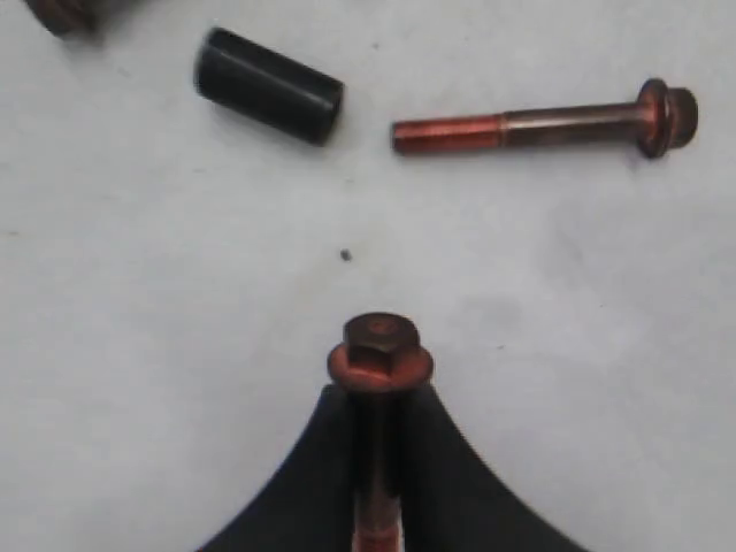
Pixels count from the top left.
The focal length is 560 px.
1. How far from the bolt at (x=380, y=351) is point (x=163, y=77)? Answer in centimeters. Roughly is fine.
around 14cm
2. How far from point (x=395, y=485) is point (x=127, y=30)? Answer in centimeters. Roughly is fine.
around 16cm
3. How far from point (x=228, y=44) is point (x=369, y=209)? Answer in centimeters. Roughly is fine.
around 7cm
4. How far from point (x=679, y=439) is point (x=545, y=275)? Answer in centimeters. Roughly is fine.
around 7cm
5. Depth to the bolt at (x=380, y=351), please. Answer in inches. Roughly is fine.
around 4in
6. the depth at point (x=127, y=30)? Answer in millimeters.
around 187mm
